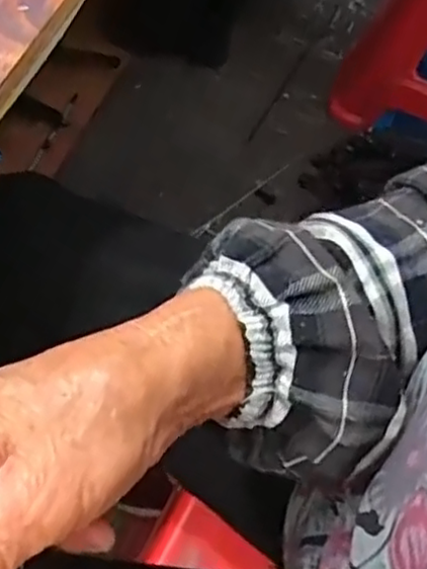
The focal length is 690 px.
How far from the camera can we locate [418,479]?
0.832 ft

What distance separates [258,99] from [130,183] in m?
0.297

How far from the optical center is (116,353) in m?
0.227

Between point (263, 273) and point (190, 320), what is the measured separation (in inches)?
1.39

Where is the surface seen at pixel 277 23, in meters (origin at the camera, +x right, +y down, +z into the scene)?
(0.121, -0.490, 1.264)

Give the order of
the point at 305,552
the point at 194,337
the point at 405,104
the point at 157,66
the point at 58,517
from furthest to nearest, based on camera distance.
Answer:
the point at 157,66 > the point at 405,104 > the point at 305,552 > the point at 194,337 > the point at 58,517

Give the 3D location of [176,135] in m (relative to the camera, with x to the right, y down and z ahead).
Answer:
(-0.072, -0.291, 1.316)

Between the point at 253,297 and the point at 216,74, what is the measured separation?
44.98 inches

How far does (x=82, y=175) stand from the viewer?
1.256m

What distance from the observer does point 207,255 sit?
11.20 inches

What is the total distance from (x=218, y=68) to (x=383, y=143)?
0.441 metres

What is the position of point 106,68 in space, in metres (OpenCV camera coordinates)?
(-0.199, -0.402, 1.244)

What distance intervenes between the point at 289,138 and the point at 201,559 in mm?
911

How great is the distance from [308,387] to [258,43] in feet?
3.732

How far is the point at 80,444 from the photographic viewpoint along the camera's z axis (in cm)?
21.0

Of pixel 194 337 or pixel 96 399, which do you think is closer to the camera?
pixel 96 399

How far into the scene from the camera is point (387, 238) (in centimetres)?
29.2

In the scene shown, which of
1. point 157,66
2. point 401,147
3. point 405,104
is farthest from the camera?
point 157,66

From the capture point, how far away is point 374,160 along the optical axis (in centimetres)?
105.5

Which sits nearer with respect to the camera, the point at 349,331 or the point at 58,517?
the point at 58,517

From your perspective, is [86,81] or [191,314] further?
[86,81]

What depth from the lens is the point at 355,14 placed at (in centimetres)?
138.1

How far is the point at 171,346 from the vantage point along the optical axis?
238 millimetres
